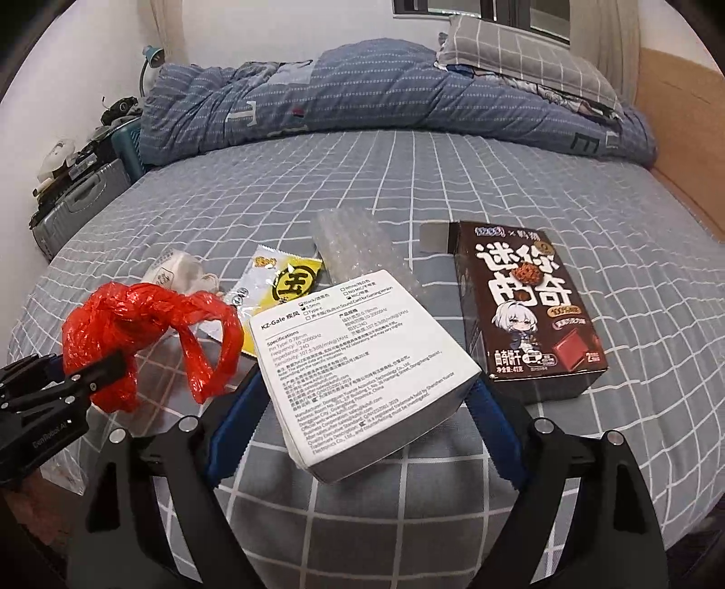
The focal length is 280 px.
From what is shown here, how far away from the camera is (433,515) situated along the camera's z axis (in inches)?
4.55

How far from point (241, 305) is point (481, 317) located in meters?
0.193

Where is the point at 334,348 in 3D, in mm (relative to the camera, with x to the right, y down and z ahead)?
(-13, 19, 101)

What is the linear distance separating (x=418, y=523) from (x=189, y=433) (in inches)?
4.96

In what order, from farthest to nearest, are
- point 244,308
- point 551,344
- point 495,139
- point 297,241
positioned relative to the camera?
1. point 495,139
2. point 297,241
3. point 244,308
4. point 551,344

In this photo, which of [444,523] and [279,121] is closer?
[444,523]

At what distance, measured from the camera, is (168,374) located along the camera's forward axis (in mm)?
191

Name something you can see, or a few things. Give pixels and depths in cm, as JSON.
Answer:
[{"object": "white box", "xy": [362, 371], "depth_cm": 9.3}, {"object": "folded quilt", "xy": [362, 95], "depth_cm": 62.4}]

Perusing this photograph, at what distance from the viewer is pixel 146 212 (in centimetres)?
46.7

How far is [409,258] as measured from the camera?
27.2 cm

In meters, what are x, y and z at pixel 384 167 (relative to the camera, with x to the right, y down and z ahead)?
(0.030, -0.240, 0.485)

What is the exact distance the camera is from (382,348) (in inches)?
3.97

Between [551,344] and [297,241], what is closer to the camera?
[551,344]

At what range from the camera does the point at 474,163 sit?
1.642 ft

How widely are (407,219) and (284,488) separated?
0.302 m

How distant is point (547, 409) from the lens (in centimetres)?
15.3

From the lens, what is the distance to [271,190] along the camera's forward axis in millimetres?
439

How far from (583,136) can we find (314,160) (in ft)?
2.652
